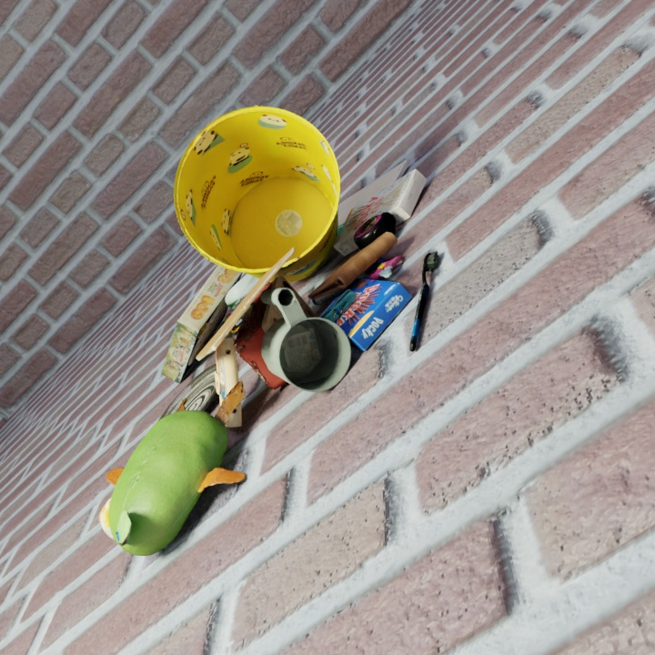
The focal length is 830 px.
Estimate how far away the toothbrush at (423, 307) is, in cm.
89.6
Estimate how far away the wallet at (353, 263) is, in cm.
110.1
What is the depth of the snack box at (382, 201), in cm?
124.6
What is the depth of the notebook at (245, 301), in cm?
102.2
